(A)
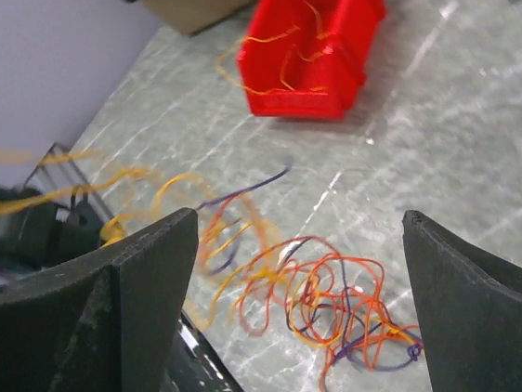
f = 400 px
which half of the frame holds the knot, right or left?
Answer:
right
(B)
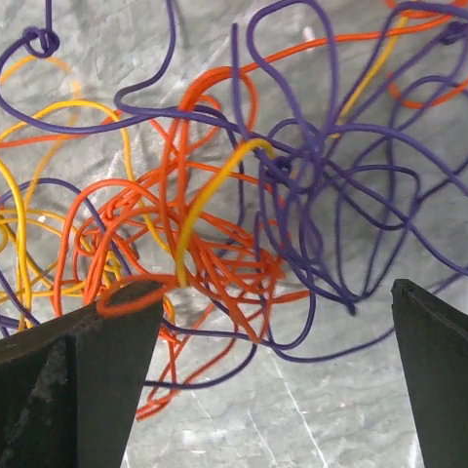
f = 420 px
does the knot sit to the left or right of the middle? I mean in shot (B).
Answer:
left
